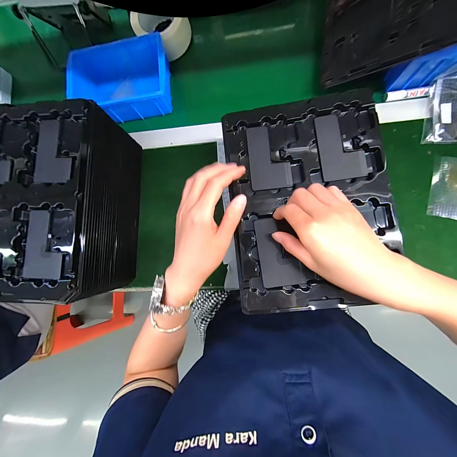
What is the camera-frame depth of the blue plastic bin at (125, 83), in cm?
41.9
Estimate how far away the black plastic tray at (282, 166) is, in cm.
27.6
